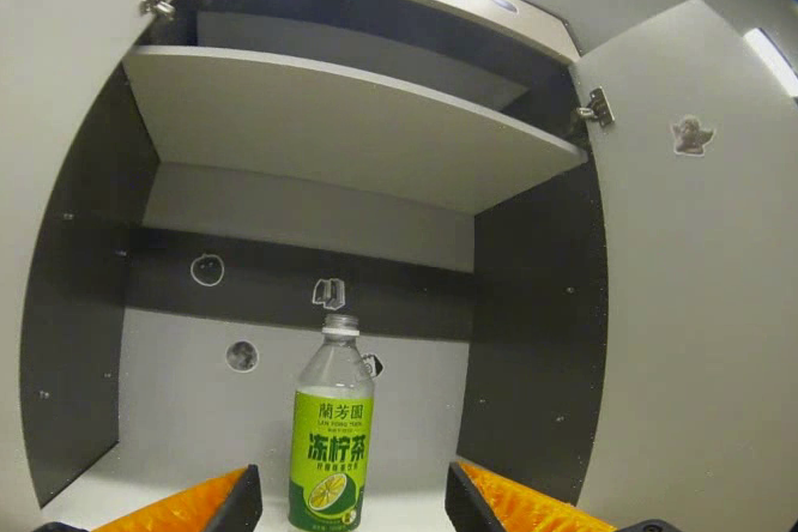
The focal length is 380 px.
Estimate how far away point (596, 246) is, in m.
0.325
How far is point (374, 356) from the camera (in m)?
0.492
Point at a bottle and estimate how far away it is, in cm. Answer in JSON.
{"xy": [336, 387], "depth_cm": 25.3}
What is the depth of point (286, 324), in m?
0.462
